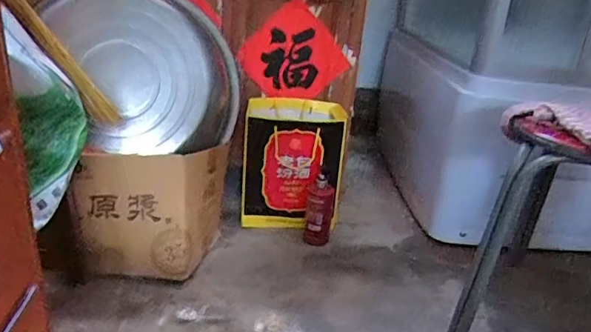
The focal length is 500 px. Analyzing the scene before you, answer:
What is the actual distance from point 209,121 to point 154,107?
0.517 feet

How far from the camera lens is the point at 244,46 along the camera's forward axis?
50.40 inches

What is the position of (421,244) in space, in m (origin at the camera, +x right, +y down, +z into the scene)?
(0.330, 0.204, 1.301)

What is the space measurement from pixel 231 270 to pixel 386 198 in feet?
1.582

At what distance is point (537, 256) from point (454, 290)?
1.113 feet

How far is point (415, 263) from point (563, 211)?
37.5cm

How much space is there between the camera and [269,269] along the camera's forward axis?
1.157 metres

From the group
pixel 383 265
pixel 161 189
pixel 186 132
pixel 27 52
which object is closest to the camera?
pixel 27 52

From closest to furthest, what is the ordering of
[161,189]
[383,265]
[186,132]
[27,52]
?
[27,52], [161,189], [186,132], [383,265]

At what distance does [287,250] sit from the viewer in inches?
48.82

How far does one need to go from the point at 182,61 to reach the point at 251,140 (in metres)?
0.259

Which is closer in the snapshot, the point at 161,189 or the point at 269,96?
the point at 161,189

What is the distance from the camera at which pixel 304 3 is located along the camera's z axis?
1.209 meters

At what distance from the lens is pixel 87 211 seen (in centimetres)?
101.9

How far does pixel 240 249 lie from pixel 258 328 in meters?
0.277

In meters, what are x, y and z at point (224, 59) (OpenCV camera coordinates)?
(-0.172, -0.258, 1.214)

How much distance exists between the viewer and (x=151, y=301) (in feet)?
3.482

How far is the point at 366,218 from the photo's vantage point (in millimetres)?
1325

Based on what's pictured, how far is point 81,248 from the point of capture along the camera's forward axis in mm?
1025

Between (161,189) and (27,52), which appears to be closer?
(27,52)

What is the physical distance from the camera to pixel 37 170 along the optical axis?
0.627m

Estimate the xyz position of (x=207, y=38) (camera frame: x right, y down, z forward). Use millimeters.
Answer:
(-209, -303, 1192)

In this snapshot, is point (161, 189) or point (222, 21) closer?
point (161, 189)
